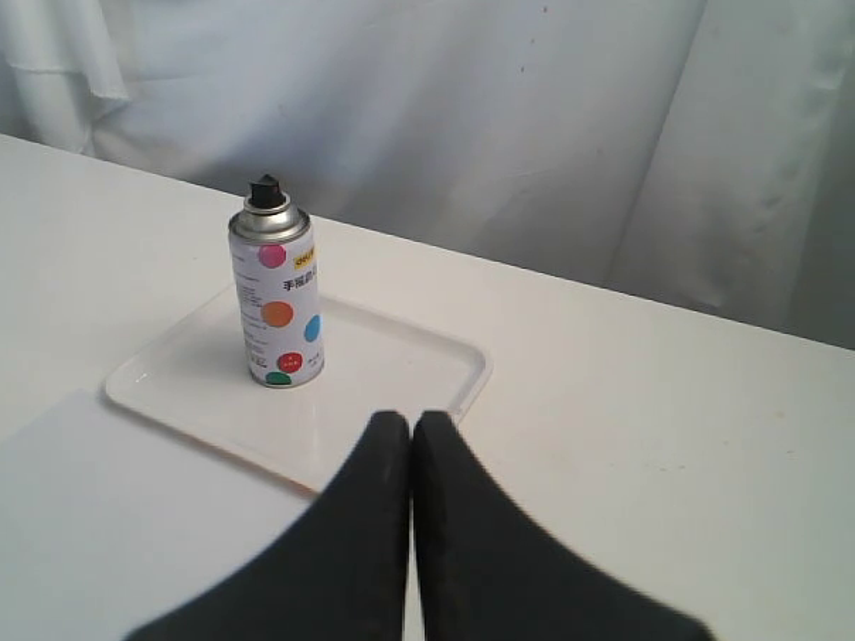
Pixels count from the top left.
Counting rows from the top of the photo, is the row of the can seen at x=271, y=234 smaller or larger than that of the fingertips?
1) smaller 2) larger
1
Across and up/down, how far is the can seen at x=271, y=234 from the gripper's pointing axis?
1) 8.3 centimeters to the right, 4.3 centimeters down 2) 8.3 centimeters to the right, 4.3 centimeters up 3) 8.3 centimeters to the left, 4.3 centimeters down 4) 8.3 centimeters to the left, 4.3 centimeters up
3
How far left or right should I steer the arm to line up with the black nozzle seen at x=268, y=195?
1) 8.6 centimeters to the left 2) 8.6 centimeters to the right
1
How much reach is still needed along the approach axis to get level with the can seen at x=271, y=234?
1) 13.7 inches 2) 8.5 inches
1
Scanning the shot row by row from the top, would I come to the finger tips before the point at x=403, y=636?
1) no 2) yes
2
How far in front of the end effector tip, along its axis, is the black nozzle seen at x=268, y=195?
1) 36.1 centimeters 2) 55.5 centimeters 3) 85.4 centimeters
1
